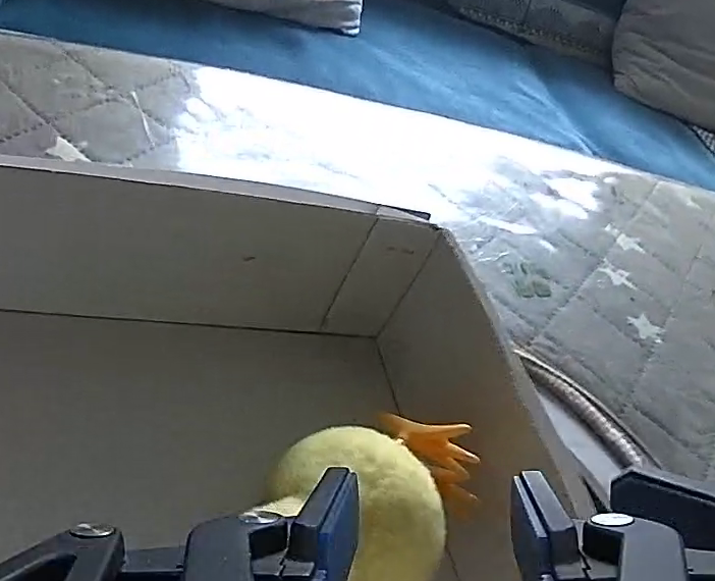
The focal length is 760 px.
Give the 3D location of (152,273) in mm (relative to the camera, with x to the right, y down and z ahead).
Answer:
(-75, -6, 270)

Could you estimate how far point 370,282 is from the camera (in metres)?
0.30

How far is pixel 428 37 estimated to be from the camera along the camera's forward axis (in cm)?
149.3

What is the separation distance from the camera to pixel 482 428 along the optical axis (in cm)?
25.0

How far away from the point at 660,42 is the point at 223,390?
178.4 cm

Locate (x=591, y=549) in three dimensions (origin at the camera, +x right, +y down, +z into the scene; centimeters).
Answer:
(3.4, 3.8, 10.2)

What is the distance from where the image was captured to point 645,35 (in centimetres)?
172.7

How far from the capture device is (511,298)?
38.9cm

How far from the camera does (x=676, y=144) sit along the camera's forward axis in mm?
1580

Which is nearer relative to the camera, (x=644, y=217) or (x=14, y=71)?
(x=14, y=71)

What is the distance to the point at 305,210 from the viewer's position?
269 millimetres

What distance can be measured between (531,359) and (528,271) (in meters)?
0.07

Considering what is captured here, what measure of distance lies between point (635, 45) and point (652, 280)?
4.939 ft

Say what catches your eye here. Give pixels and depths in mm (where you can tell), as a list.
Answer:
- yellow plush chick (376, 484)
- grey quilted table (636, 280): 445 mm

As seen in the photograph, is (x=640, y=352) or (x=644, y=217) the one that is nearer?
(x=640, y=352)

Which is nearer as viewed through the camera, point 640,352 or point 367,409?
point 367,409

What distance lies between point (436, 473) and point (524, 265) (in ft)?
0.67

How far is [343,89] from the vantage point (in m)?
1.20
